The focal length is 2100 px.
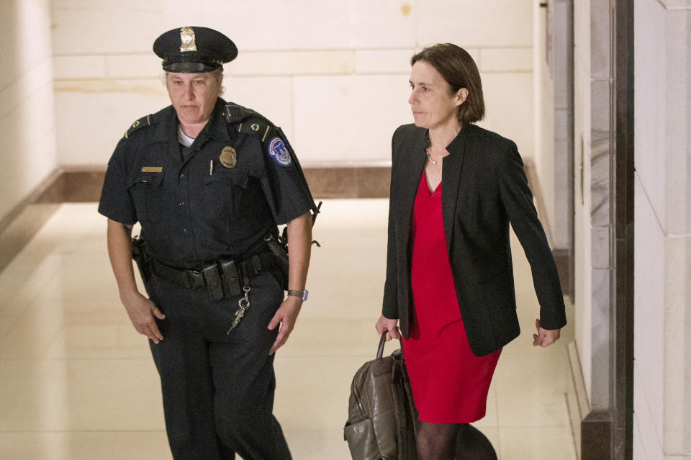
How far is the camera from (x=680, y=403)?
4953 millimetres

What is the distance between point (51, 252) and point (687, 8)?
39.6 feet

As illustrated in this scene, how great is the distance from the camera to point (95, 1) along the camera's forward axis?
19266 millimetres

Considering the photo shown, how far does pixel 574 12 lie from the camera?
10906mm

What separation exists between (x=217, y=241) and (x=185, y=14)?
12.7 meters

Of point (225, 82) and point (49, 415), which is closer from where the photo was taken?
point (49, 415)

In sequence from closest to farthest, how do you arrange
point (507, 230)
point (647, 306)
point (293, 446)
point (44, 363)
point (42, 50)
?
point (647, 306), point (507, 230), point (293, 446), point (44, 363), point (42, 50)

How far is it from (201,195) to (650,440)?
1.80 meters

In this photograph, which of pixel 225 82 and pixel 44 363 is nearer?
pixel 44 363

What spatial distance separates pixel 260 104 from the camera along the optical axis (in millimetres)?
19703

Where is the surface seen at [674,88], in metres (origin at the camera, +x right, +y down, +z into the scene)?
(0.73, -0.31, 4.63)

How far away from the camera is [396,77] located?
19.4 m

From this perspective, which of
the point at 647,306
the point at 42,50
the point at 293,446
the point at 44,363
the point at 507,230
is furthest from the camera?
the point at 42,50

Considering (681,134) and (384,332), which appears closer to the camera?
(681,134)

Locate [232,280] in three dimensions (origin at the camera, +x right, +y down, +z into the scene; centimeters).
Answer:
(-37, 16, 676)

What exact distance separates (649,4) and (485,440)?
2306 millimetres

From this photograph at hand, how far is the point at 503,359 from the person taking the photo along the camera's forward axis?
11.0m

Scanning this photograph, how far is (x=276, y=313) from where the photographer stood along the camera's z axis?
22.8 feet

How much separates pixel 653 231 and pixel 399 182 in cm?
148

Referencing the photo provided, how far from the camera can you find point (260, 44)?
19.3 metres

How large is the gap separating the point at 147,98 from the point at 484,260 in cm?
1350

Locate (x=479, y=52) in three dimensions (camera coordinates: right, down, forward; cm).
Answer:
(122, -162, 1919)

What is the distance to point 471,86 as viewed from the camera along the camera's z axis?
20.9 feet
